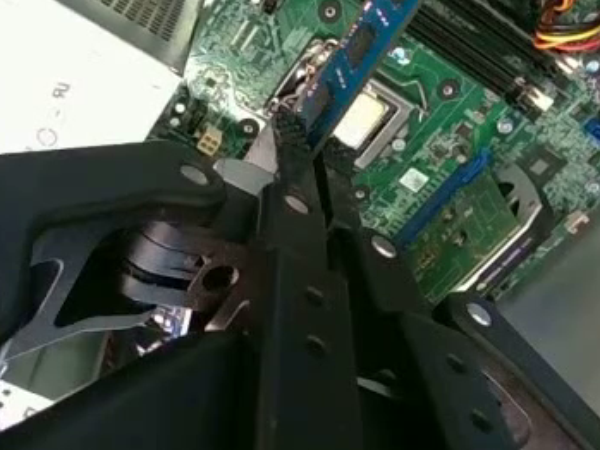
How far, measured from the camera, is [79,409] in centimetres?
6.8

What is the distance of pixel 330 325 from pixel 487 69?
0.929 feet

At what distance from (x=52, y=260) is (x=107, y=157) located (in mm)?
21

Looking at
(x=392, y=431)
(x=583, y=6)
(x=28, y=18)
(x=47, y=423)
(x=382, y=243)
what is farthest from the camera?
(x=583, y=6)

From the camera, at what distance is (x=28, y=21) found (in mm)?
188

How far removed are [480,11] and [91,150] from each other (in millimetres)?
269

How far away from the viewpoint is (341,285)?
0.102m

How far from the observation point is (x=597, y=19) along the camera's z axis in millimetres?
276

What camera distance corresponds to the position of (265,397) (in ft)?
0.239

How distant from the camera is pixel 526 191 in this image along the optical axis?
33.0cm

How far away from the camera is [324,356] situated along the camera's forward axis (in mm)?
84

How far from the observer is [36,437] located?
6.2cm

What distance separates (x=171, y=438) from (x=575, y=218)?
0.370m

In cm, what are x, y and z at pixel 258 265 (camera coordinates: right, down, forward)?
(-0.6, 0.6, 10.3)

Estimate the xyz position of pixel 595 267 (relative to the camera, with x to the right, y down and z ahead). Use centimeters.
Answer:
(16.1, 2.3, 38.5)

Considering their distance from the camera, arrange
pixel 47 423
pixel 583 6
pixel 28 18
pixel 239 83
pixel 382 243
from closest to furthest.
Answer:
pixel 47 423
pixel 382 243
pixel 28 18
pixel 583 6
pixel 239 83

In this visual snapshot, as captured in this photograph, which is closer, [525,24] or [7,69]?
[7,69]

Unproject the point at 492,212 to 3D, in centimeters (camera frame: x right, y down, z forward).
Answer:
(9.3, -0.6, 33.9)

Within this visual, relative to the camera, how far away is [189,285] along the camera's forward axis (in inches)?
4.45

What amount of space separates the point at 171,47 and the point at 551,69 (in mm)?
203

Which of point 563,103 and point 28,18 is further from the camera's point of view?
point 563,103

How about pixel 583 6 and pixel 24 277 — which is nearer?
pixel 24 277
